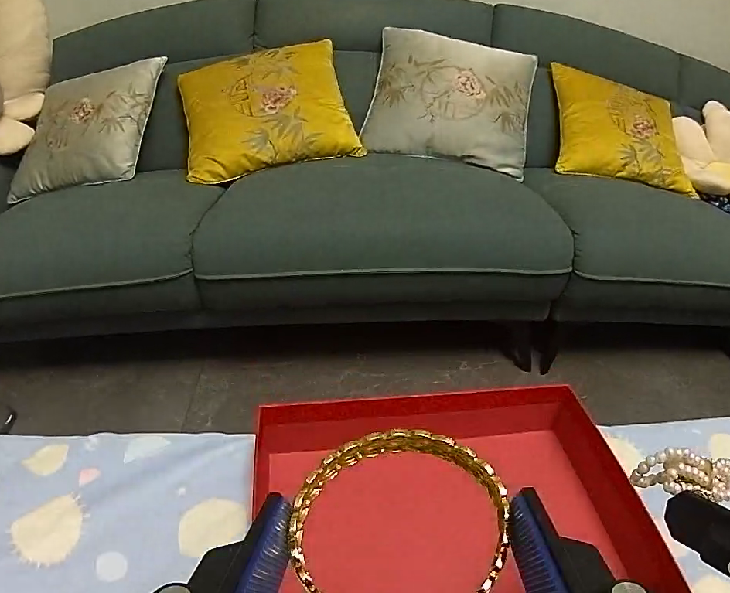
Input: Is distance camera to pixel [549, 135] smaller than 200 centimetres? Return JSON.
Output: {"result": true}
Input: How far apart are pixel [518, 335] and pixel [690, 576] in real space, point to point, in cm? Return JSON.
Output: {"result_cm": 83.4}
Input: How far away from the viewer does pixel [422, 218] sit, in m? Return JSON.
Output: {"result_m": 0.858}
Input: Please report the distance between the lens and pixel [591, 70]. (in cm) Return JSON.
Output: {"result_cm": 127.4}
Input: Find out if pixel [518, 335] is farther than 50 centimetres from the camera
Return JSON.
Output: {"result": true}
